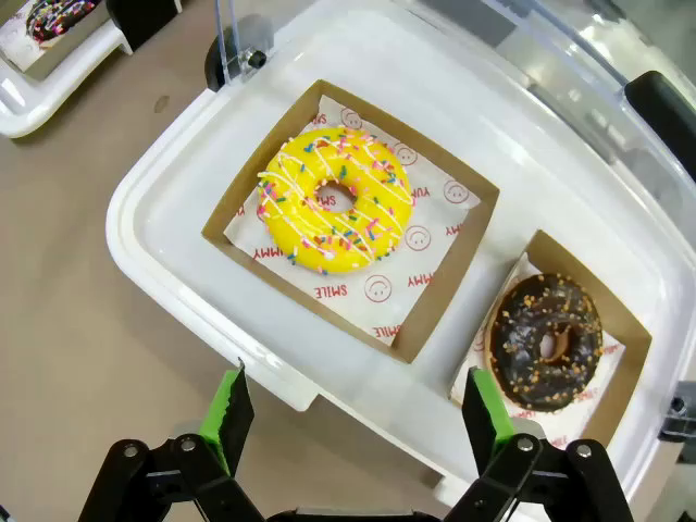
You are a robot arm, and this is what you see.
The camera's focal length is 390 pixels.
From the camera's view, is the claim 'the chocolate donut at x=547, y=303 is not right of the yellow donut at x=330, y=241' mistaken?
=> Yes.
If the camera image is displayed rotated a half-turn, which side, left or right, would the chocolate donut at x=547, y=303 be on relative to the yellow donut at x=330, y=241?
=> Left.
